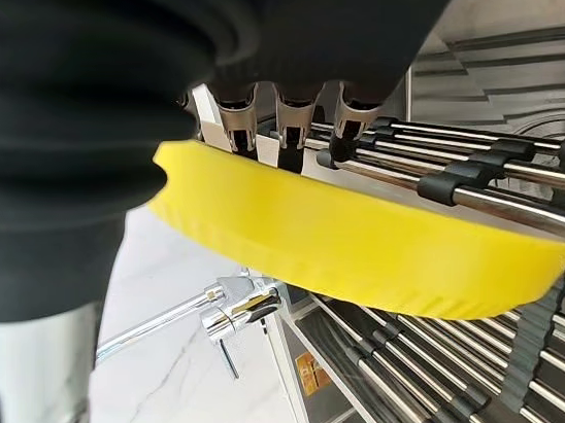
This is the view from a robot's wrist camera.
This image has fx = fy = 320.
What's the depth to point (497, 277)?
8.3 cm.
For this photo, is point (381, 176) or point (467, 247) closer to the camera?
Point (467, 247).
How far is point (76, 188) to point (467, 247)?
7.8 cm.
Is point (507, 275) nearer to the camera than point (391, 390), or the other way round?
Point (507, 275).
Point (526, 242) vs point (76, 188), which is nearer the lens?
Point (76, 188).
